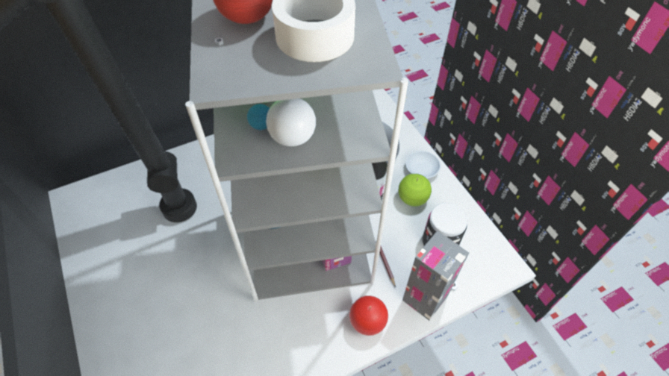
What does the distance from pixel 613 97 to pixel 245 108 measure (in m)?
0.80

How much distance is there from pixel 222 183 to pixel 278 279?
0.32m

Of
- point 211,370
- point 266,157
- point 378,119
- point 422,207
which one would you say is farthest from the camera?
point 422,207

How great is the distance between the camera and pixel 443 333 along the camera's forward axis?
5.322 ft

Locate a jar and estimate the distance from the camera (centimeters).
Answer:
(446, 222), 103.7 centimeters

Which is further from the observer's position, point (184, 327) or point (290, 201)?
point (184, 327)

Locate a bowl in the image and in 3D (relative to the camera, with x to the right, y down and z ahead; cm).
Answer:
(423, 163), at (24.0, -6.5, 126.9)

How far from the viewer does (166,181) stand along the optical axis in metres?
1.04

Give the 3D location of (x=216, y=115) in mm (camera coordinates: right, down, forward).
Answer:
(-188, -116, 754)

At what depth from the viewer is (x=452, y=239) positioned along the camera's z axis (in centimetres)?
103.5

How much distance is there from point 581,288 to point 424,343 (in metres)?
0.63

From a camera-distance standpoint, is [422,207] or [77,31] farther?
[422,207]

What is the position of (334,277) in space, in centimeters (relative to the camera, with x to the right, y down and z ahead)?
(-0.1, 20.3, 106.7)

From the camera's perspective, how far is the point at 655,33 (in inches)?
35.37

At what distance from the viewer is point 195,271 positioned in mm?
1088

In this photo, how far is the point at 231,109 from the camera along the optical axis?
762mm

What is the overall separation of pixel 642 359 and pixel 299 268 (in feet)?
4.16

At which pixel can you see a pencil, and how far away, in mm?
(387,265), 1086 mm

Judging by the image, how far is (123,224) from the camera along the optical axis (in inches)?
45.71

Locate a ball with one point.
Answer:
(257, 116)

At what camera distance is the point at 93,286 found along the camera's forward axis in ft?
3.49
